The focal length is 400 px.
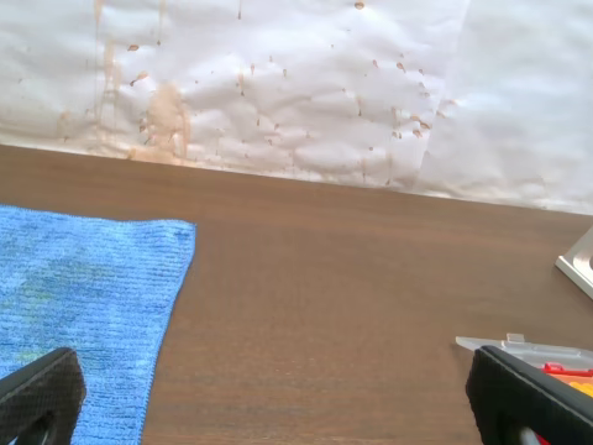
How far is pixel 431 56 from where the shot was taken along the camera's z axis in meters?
0.567

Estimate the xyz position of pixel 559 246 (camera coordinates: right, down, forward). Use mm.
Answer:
(360, 33, 578)

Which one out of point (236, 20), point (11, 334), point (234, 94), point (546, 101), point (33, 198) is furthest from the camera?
point (546, 101)

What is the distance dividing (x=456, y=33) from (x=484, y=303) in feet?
1.191

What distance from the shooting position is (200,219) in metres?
0.474

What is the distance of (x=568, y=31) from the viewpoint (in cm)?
57.5

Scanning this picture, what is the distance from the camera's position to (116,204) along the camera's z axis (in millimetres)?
468

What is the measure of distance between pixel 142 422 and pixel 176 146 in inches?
16.84

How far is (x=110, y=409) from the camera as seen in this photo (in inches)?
9.65

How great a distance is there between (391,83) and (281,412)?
46.8 cm

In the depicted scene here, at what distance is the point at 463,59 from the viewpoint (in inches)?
22.62

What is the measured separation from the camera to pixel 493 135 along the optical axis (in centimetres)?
62.9

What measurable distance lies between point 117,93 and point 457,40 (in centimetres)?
47.4

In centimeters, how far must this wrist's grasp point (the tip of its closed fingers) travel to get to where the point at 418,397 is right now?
25.3

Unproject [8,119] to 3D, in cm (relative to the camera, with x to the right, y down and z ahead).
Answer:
(-41.6, -14.9, 54.4)

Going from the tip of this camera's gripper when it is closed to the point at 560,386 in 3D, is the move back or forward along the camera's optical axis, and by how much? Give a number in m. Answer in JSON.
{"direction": "back", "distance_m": 0.022}

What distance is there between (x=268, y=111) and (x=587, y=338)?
1.492 ft

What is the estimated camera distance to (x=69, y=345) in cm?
28.0

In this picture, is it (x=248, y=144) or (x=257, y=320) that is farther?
(x=248, y=144)

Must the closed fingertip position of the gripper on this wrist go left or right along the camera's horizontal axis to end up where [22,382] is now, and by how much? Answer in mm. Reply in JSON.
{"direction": "left", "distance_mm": 48}

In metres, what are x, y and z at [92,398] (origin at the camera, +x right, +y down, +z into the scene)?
(-0.133, 0.114, 0.249)

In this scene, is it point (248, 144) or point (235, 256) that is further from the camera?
point (248, 144)

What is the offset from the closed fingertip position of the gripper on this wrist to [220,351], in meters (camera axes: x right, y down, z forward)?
(-0.052, 0.064, 0.212)

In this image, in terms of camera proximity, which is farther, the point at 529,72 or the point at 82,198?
the point at 529,72

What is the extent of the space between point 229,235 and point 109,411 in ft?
0.782

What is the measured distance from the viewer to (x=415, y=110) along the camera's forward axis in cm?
59.8

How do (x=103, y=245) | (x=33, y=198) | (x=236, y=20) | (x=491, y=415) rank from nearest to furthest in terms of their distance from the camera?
(x=491, y=415), (x=103, y=245), (x=33, y=198), (x=236, y=20)
